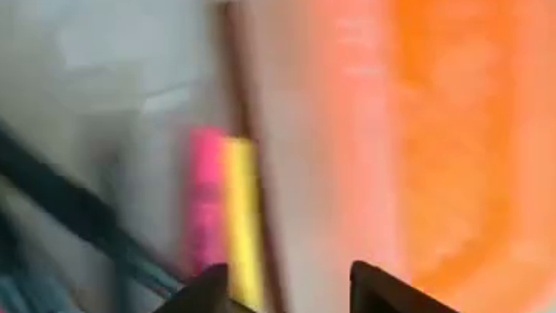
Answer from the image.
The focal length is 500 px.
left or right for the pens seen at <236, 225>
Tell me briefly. Left, no doubt.
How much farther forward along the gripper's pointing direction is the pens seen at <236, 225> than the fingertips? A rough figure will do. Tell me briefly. Close to 6 centimeters.
